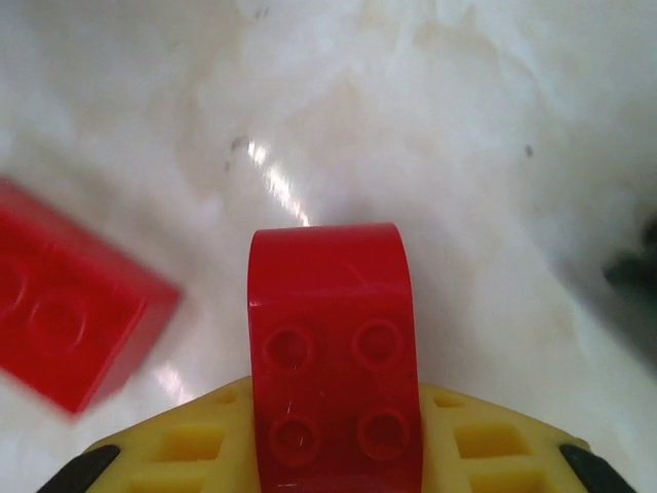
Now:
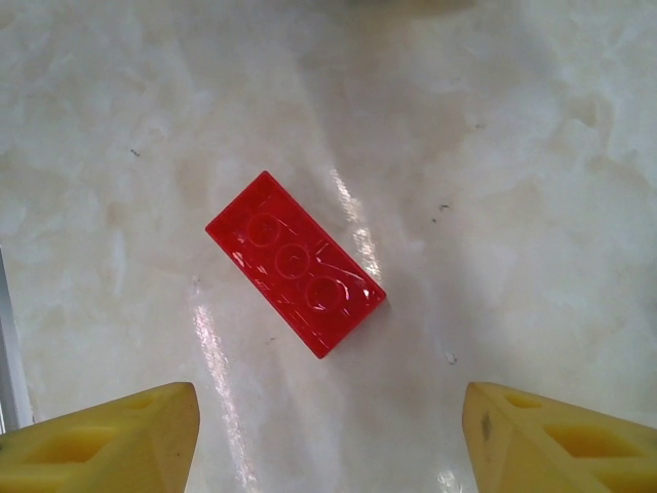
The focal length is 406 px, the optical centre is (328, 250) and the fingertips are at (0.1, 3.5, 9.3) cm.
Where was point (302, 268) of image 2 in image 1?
[16, 297]
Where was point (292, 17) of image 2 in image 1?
out of view
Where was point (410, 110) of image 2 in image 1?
[157, 11]
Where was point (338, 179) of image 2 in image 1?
[78, 137]
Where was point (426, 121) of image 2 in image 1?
[184, 22]
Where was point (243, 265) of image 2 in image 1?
out of view
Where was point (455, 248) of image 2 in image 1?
[263, 198]
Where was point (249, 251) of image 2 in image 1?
out of view
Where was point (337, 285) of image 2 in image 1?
[76, 306]
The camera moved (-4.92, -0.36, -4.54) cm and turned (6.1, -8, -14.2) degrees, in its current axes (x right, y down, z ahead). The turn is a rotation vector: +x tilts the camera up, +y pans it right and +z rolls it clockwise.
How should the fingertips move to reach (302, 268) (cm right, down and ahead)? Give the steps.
Match in image 1: (16, 297)
Lens distortion: small
With the camera's turn undone = (16, 297) rotated by (-6.1, 8, 14.2) degrees = (89, 269)
Parallax in x = 89 - 302 = -213 px
Pixels from centre = 89 - 328 = -239 px
Depth = (focal length · move right - pixels from centre · move ahead) / parallax = (406 · (-4.92) - (-239) · (-4.54)) / (-213) = (-1997.52 - 1085.06) / (-213) = -3082.58 / (-213) = 14.5 cm
Right of the camera = (x - centre x) · depth / focal length = (302 - 328) · 14.5 / 406 = -0.9 cm
Down from the camera = (y - centre y) · depth / focal length = (268 - 250) · 14.5 / 406 = 0.6 cm
From the fingertips = (right, down, depth) - fingertips = (-0.9, 0.6, 14.5) - (0.1, 3.5, 9.3) = (-1.0, -2.9, 5.2) cm
Between the fingers? no
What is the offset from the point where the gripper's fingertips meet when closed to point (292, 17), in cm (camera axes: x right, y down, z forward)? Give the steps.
Match in image 1: out of view, so can't triangulate
Depth ≈ 18.4 cm
Right of the camera ≈ -1.7 cm
Down from the camera ≈ -10.7 cm
From the fingertips = (right, down, depth) - fingertips = (-1.7, -10.7, 18.4) - (0.1, 3.5, 9.3) = (-1.8, -14.2, 9.1) cm
Between the fingers? no
